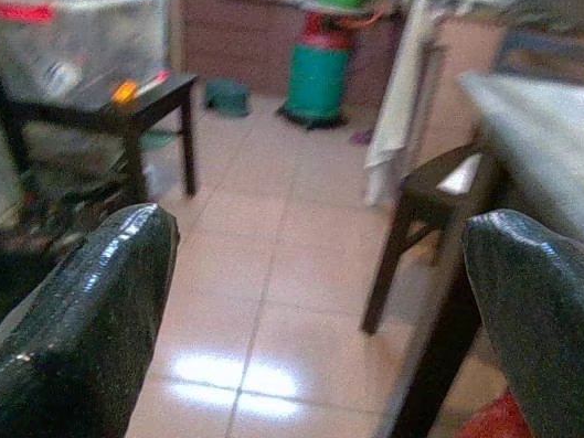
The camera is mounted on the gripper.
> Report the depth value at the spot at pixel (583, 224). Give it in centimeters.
24.5 cm
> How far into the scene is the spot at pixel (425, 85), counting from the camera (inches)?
47.7 in
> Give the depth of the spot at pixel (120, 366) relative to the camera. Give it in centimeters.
7.0 cm
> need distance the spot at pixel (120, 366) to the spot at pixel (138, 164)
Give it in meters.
1.175 m
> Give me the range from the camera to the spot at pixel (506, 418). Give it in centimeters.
43.3 cm
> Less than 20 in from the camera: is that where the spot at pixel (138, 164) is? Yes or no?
No
